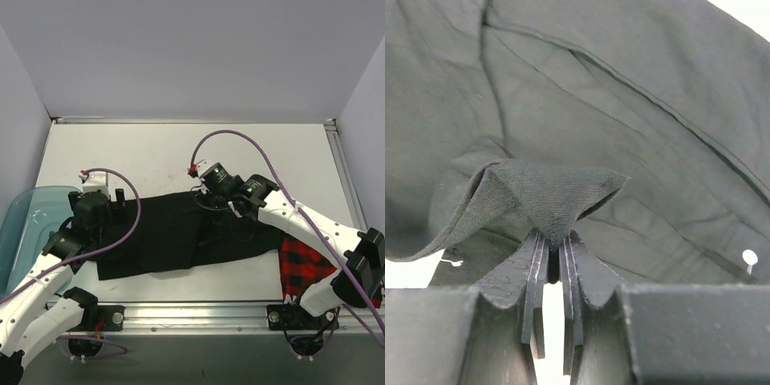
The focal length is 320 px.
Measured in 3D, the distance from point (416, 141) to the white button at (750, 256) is thirty-three centimetres.
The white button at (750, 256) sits thirty-one centimetres from the camera.
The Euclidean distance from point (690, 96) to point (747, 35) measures seven centimetres.
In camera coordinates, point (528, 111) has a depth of twenty-seven centimetres.
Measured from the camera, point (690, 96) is twenty-eight centimetres away.
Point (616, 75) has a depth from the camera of twenty-seven centimetres.
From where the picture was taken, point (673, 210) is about thirty-one centimetres away.
